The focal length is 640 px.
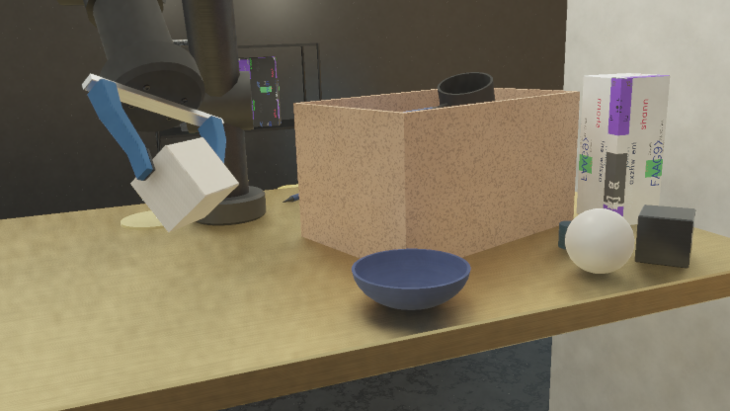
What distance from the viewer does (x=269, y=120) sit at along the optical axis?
215.5 centimetres

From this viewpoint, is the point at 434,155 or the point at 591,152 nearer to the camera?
the point at 434,155

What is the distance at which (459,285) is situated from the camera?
0.572 meters

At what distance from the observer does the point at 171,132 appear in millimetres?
2083

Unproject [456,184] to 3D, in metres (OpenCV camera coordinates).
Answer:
(0.100, -0.023, 0.702)

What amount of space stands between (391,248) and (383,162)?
0.093 m

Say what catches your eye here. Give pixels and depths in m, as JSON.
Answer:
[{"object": "block", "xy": [665, 235], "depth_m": 0.675}, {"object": "box", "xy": [621, 142], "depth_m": 0.797}, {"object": "ball", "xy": [600, 241], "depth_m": 0.632}]

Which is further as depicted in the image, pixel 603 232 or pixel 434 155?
pixel 434 155

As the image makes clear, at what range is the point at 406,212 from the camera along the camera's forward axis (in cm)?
66.2

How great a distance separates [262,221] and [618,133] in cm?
48.2

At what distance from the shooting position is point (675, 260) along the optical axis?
67.6cm

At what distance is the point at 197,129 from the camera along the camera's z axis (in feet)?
2.902

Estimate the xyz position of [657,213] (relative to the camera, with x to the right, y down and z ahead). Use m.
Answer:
(0.310, 0.009, 0.687)

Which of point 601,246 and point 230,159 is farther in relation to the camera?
point 230,159

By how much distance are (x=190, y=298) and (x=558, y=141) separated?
0.481m

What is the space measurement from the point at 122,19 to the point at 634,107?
59.4 cm

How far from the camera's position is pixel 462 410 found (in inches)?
75.22

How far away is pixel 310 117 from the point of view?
0.764 m
